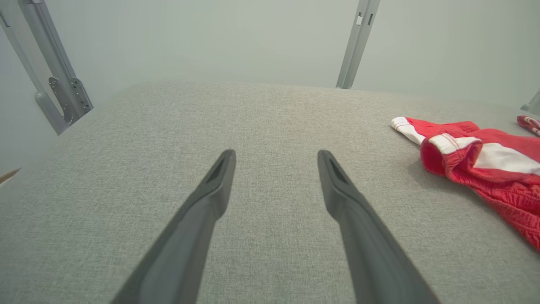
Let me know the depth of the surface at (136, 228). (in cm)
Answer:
17.4cm
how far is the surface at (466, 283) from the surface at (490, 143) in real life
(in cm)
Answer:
15.6cm
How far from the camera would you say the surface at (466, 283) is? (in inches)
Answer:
6.5in
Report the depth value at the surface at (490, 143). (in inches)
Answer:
8.8in
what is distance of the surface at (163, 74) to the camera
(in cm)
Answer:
67.8cm
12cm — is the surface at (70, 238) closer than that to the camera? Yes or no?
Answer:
No
